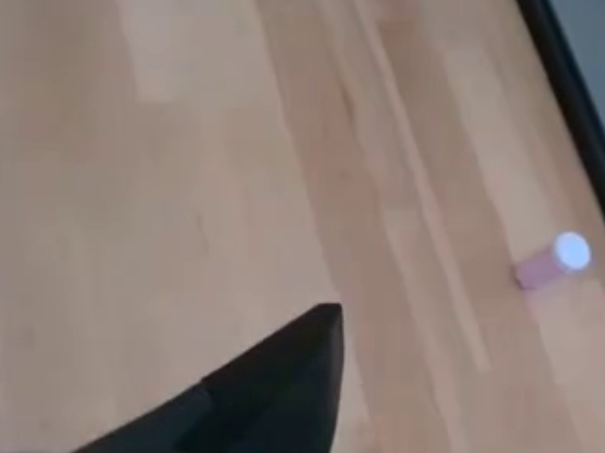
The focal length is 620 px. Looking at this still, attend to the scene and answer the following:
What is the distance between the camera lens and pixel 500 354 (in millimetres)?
425

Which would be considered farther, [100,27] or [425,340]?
[100,27]

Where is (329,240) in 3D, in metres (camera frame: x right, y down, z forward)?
(0.020, 0.010, 0.430)

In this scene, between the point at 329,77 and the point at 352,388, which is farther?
the point at 329,77

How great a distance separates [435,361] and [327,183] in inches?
5.69

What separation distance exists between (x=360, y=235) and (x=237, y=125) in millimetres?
113

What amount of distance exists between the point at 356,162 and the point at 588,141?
204 mm

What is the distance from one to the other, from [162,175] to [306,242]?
10.1 cm

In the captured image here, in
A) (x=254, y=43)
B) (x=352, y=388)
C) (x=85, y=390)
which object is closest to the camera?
(x=85, y=390)

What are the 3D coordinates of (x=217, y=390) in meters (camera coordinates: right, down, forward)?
(-0.010, 0.020, 0.078)

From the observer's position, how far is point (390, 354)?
41.0 cm

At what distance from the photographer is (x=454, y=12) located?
529mm

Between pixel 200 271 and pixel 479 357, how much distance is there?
19.5cm

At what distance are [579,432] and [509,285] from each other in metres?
0.116

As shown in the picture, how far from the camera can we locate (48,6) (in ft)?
1.479

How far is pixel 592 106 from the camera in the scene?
505mm

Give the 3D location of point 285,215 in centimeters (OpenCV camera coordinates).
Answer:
(-1.0, -0.7, 43.1)

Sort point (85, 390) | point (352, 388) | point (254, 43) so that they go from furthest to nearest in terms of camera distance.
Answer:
point (254, 43) > point (352, 388) > point (85, 390)

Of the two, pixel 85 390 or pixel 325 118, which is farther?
pixel 325 118

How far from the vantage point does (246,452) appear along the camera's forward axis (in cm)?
7.1

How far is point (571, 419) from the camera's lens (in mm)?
418

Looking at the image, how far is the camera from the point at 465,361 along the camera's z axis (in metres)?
0.418

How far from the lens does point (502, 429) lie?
406 millimetres
